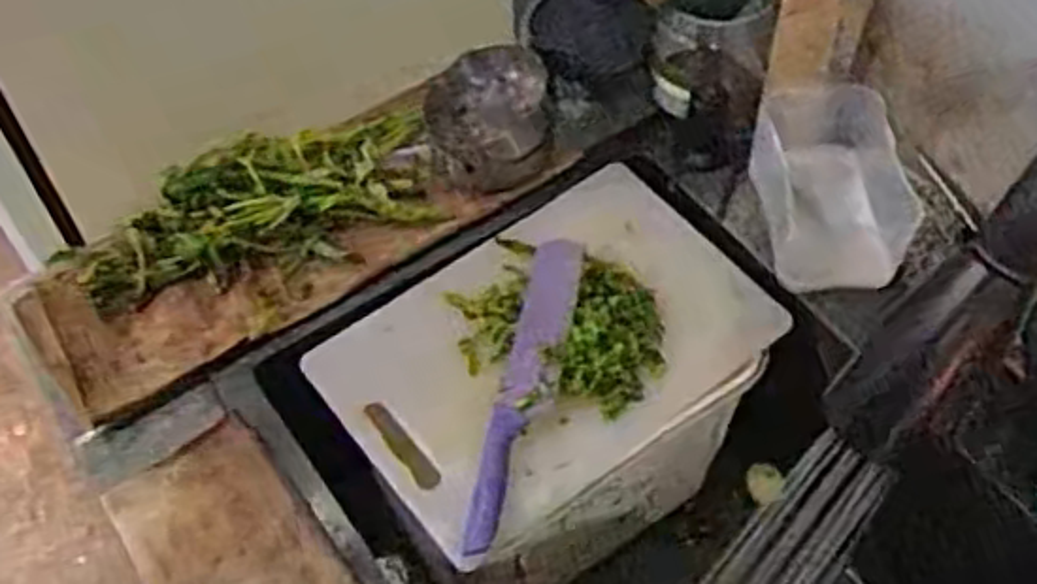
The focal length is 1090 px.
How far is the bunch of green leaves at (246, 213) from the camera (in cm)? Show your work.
Edges: (49, 263), (412, 173)
True size ≈ 28.3 cm
Size in the image = sqrt((412 - 49)^2 + (263 - 173)^2) = 374 px
Distance = focal length * true size / size in the image = 1090 * 28.3 / 374 = 82.5 cm
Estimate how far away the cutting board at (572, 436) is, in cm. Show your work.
Edges: (398, 499), (736, 263)
True size ≈ 29.0 cm
Size in the image = sqrt((736 - 398)^2 + (499 - 263)^2) = 412 px
Distance = focal length * true size / size in the image = 1090 * 29.0 / 412 = 76.7 cm
